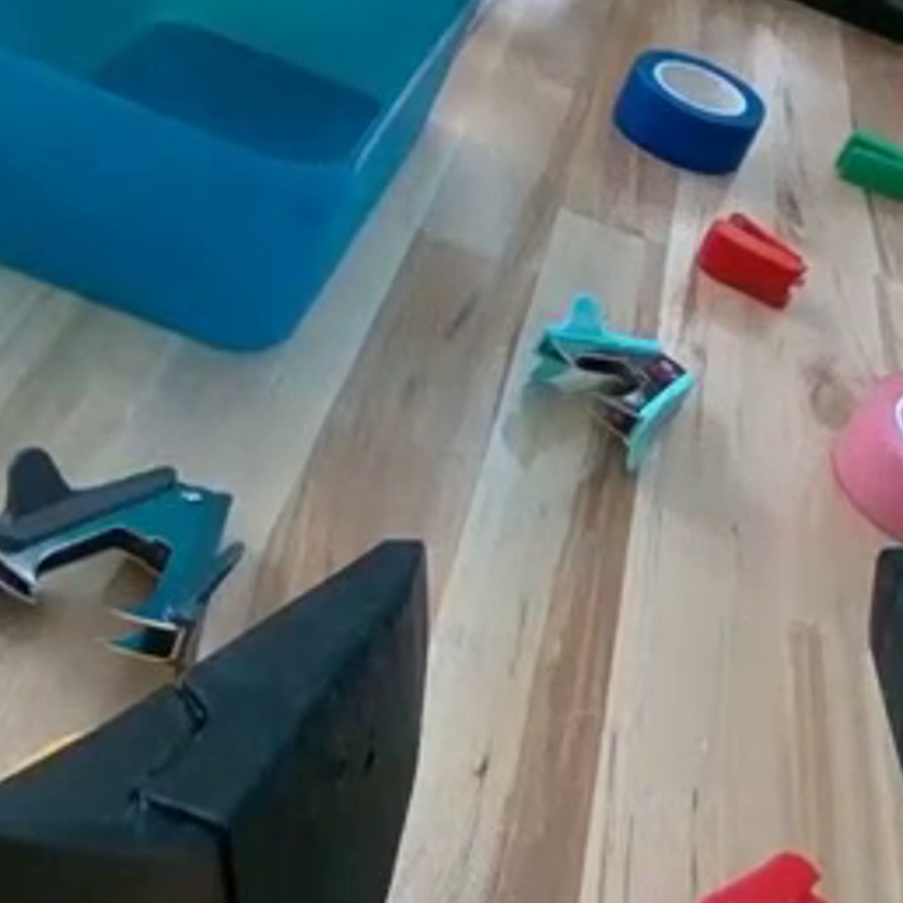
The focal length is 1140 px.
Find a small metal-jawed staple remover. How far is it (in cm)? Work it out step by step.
Pixel: (145, 516)
Endpoints: (5, 507), (215, 586)
Span in pixels = √((215 − 5)² + (586 − 507)²) = 224 px
Actual span ≈ 4.4 cm
Distance = focal length × actual span ÷ span in pixels = 1140 × 4.4 ÷ 224 = 22.4 cm
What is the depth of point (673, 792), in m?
0.257
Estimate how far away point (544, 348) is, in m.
0.334
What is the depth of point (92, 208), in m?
0.284
